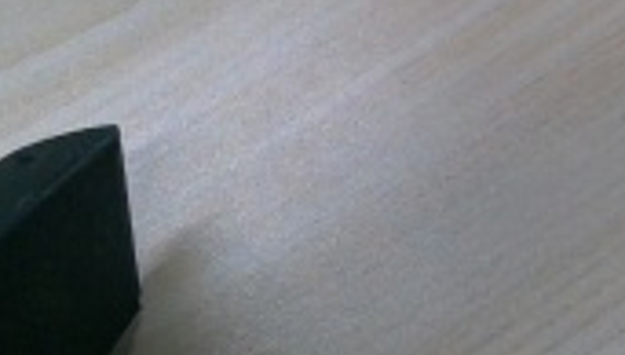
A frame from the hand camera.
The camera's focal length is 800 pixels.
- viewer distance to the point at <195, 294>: 13.3 cm.
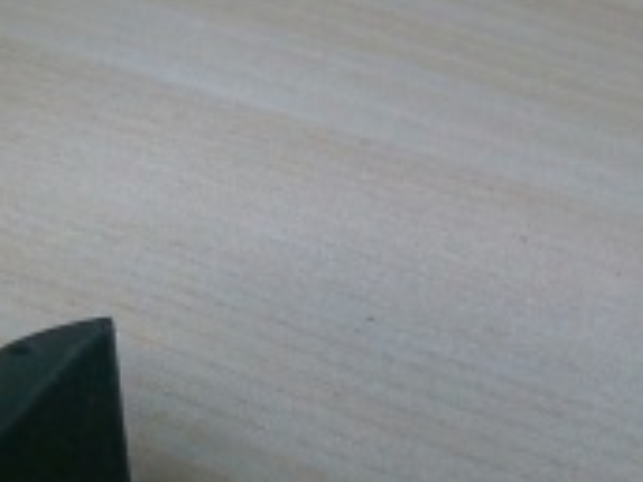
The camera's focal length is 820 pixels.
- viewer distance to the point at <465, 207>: 16.1 cm.
